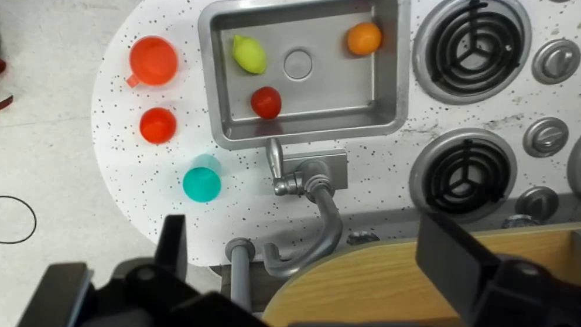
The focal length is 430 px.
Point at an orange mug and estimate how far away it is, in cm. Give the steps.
Location: (152, 53)
Edges: (149, 36), (153, 85)
Size in the image = √((153 − 149)² + (85 − 36)²) = 49 px
Actual size ≈ 5.4 cm
Distance = focal length × actual size ÷ size in the image = 430 × 5.4 ÷ 49 = 47.4 cm
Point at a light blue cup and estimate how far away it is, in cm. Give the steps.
Location: (201, 180)
Edges: (183, 178), (220, 178)
Size in the image = 220 − 183 = 37 px
Actual size ≈ 4.5 cm
Distance = focal length × actual size ÷ size in the image = 430 × 4.5 ÷ 37 = 52.3 cm
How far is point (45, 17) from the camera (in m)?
1.06
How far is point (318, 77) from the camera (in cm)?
60.2
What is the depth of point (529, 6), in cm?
49.7
